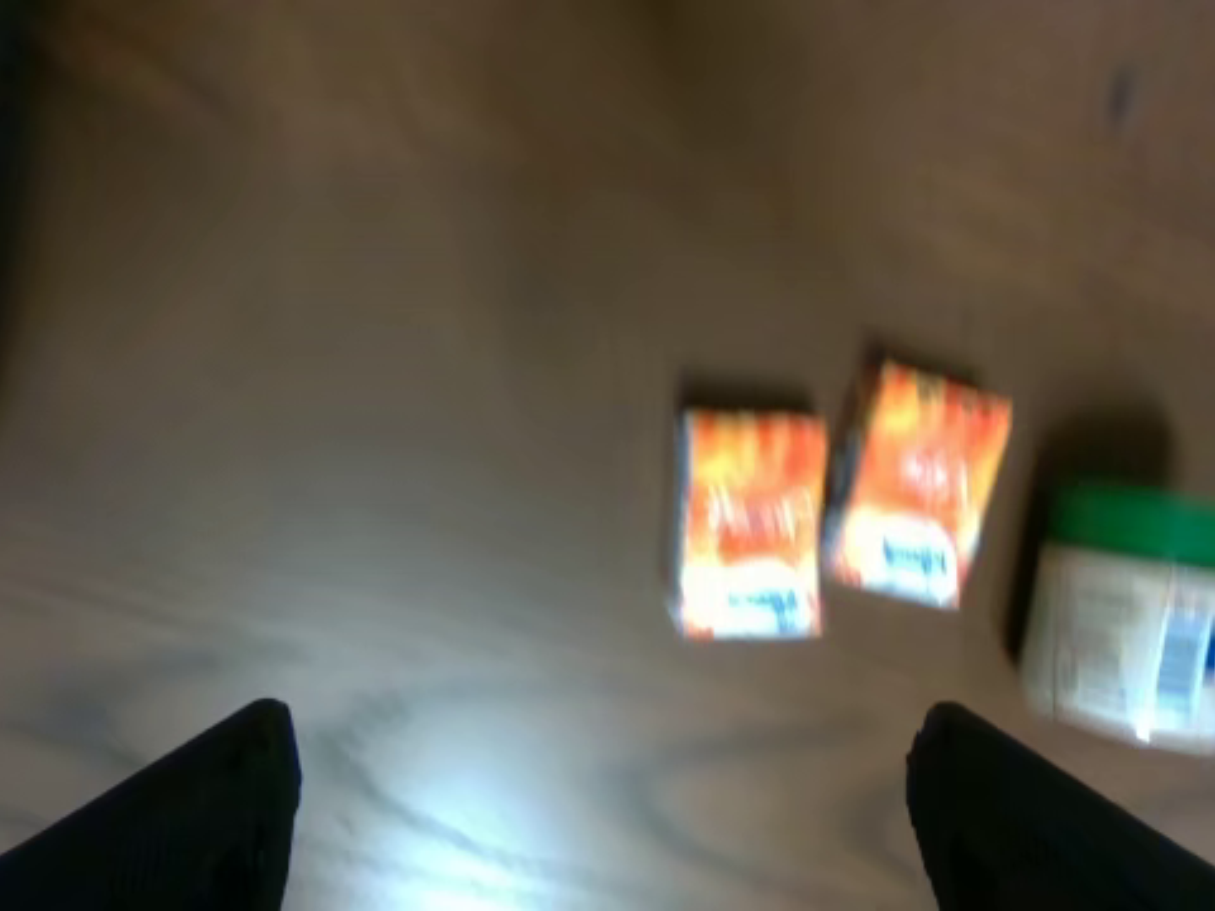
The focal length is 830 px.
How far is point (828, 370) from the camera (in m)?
0.32
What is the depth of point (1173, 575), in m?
0.27
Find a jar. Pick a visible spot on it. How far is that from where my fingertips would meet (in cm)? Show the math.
Where the fingertips would meet: pixel (589, 747), depth ≈ 9.5 cm
Jar: pixel (1135, 621), depth ≈ 27.5 cm
Ahead = object depth − fingertip depth = 27.5 − 9.5 = 18.0 cm
Right of the fingertips ≈ 18.2 cm
Down from the fingertips ≈ 2.2 cm
Total distance = √(ahead² + right² + down²) = √(18.0² + 18.2² + 2.2²) = 25.7 cm
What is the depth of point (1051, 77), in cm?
32.5
